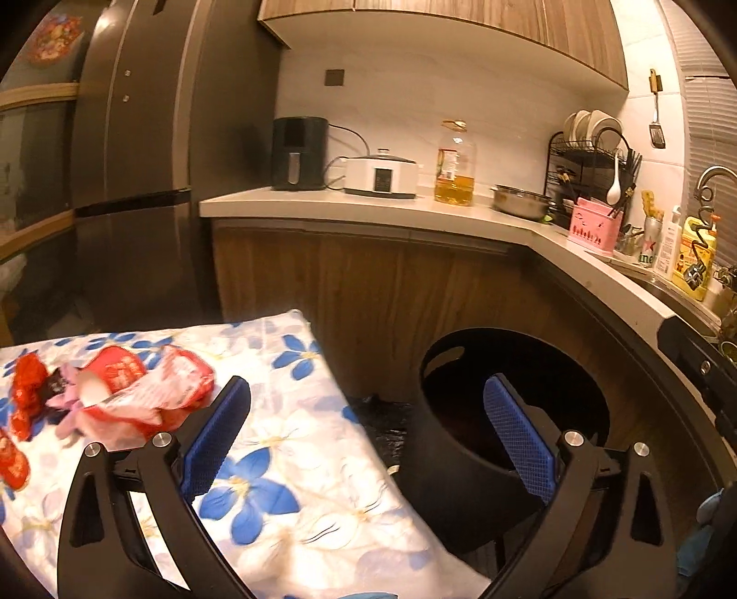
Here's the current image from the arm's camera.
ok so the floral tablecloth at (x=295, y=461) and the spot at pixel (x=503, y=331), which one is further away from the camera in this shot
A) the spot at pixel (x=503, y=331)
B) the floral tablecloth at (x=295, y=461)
A
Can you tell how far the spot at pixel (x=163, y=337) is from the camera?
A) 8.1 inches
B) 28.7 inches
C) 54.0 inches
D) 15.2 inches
D
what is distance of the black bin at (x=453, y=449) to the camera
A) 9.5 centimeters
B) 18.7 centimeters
B
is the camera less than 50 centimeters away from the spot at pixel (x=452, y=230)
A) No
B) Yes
A
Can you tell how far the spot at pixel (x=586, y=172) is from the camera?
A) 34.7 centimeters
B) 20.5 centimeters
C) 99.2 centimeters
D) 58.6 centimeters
C
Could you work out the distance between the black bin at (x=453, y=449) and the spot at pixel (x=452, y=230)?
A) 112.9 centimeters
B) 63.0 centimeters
B
